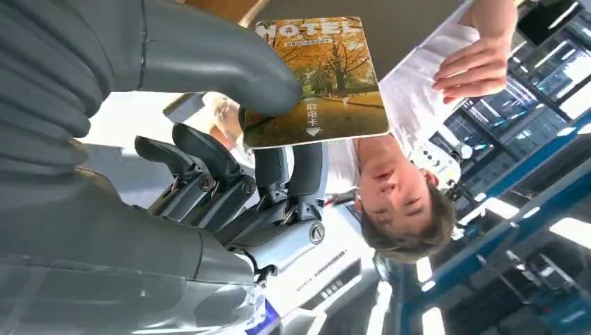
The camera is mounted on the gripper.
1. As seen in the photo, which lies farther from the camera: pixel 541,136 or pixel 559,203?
pixel 541,136
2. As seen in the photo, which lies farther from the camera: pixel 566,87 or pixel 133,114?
pixel 566,87
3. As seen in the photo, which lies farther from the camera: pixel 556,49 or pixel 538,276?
pixel 556,49
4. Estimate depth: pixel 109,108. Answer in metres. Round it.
0.4 m
